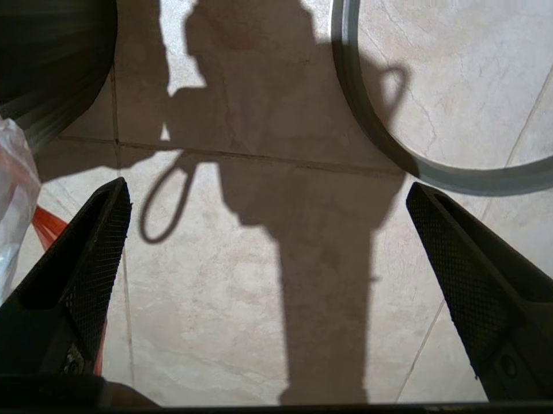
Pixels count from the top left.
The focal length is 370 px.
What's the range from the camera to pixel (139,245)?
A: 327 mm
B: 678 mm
A
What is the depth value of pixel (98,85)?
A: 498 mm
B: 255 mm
B
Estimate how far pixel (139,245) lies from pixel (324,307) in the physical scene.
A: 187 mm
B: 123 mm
A
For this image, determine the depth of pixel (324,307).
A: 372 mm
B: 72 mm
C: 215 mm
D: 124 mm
A
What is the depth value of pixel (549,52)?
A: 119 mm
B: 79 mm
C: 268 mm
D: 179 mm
C
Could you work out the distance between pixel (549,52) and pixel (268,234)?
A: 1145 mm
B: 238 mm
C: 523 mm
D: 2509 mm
B
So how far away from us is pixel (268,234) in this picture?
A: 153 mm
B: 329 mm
B
